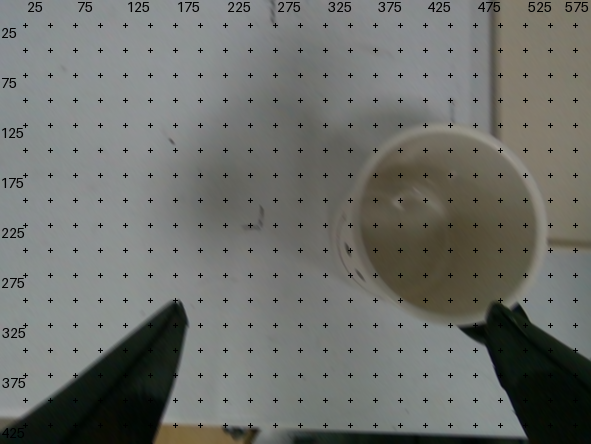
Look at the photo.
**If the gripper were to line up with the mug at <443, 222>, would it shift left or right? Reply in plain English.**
Right, no doubt.

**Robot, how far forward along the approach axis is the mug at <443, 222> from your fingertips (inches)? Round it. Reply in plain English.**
Approximately 6 inches.

